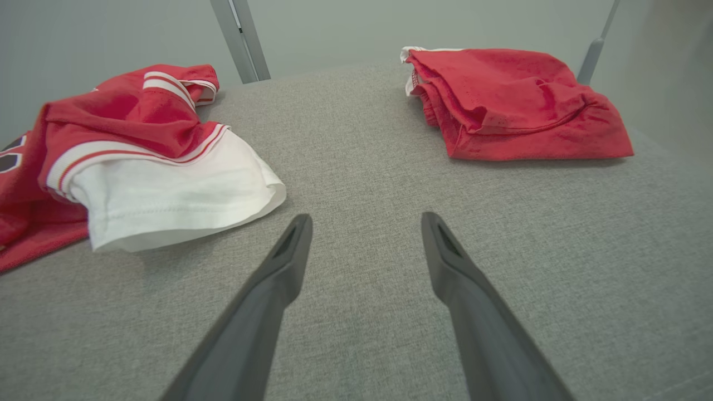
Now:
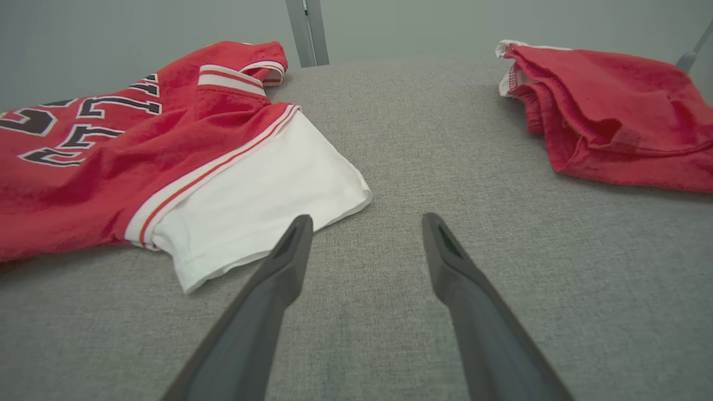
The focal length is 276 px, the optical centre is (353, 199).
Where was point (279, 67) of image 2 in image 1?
[212, 86]
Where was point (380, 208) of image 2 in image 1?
[298, 206]
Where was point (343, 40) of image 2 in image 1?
[282, 55]
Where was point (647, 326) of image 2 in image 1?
[519, 274]
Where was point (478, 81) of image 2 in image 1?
[394, 84]
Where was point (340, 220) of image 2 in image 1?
[257, 219]
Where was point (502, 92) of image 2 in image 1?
[407, 93]
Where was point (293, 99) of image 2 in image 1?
[223, 117]
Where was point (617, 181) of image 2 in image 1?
[496, 158]
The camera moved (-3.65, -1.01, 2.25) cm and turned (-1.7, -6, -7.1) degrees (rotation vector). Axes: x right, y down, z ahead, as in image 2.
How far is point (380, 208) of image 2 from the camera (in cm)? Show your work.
Same point in image 1: (298, 206)
Lens distortion: small
Without the rotation = (298, 206) rotated by (1.7, 6, 7.1) degrees = (328, 193)
Parallax in x = 328 - 380 = -52 px
Pixels from centre = 328 - 353 = -25 px
Depth = (focal length * move right - pixels from centre * move ahead) / parallax = (276 * (-3.65) - (-25) * 2.25) / (-52) = (-1007.4 - (-56.25)) / (-52) = -951.15 / (-52) = 18.3 cm
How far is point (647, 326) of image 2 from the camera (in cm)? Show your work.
Same point in image 1: (519, 274)
Lens distortion: too large to triangulate
Depth ≈ 12.4 cm
